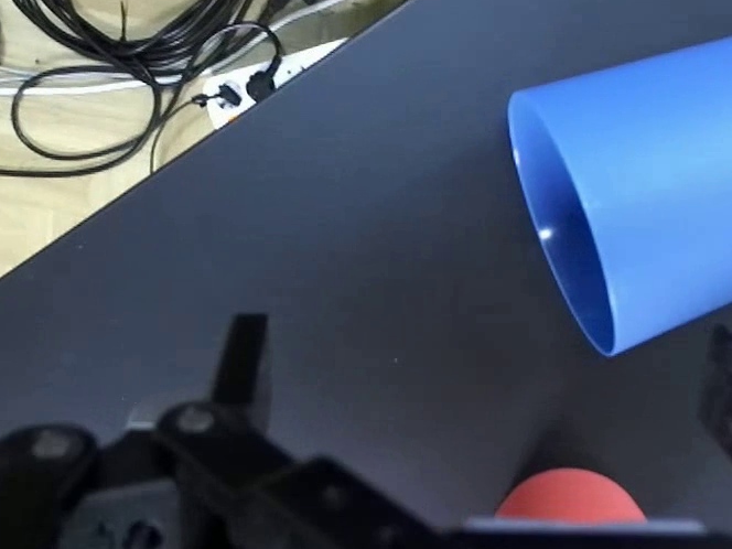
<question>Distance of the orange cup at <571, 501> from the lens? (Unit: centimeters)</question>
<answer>30.1 centimeters</answer>
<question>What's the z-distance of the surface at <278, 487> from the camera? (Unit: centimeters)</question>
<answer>9.4 centimeters</answer>
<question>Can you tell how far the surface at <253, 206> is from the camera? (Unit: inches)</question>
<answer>12.3 inches</answer>
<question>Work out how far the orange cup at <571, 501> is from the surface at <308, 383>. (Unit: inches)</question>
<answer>4.3 inches</answer>
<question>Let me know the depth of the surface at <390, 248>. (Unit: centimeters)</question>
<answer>31.2 centimeters</answer>
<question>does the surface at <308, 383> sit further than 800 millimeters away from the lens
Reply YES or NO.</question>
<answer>NO</answer>
